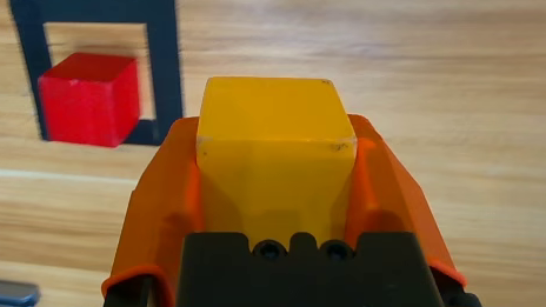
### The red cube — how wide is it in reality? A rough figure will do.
6 cm

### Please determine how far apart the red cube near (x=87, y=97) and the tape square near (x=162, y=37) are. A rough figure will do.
5 cm

